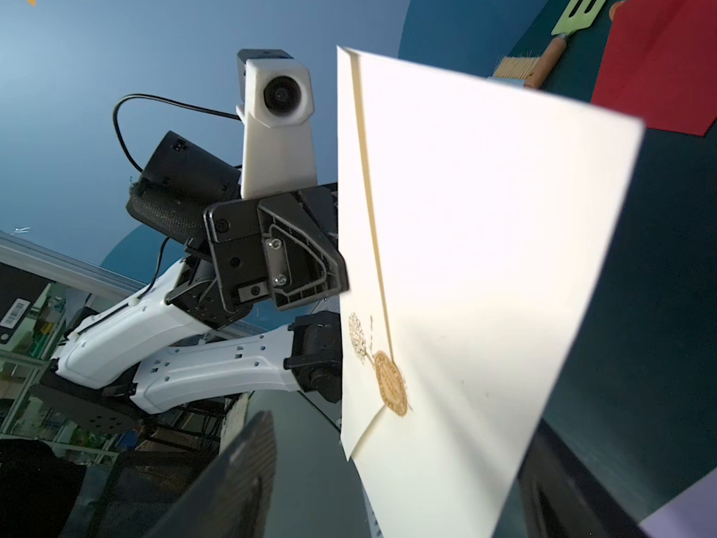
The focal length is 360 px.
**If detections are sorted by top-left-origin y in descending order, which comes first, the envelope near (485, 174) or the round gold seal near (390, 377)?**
the round gold seal

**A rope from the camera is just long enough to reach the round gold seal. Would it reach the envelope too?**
yes

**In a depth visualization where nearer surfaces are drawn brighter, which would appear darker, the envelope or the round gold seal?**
the round gold seal

